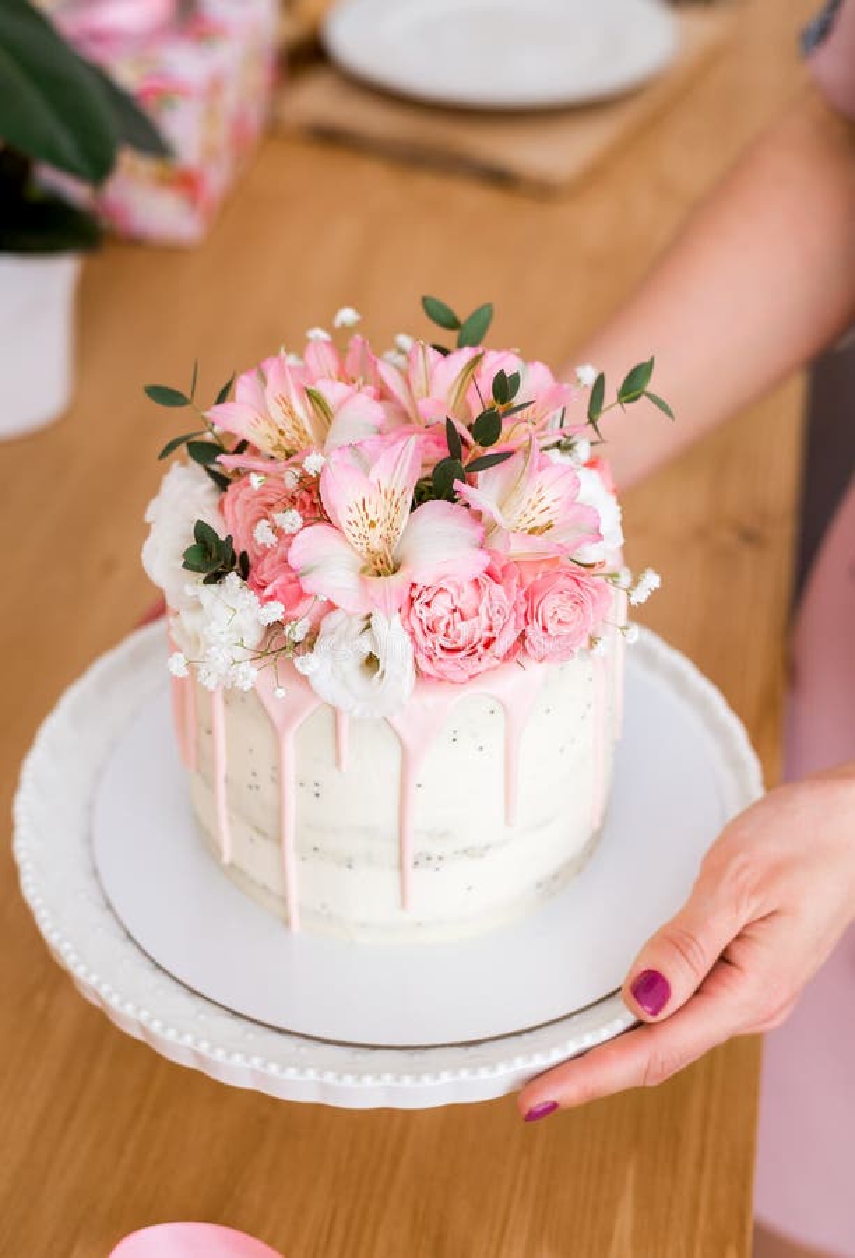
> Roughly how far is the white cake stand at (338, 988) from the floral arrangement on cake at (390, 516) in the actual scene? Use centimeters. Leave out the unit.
18.0
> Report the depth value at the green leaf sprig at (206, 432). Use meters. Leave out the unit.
0.685
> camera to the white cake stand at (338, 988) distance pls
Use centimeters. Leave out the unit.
68.8
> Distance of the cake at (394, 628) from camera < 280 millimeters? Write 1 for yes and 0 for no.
0
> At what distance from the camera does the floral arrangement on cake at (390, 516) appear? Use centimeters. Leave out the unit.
61.6
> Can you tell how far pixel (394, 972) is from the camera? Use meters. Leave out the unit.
0.695
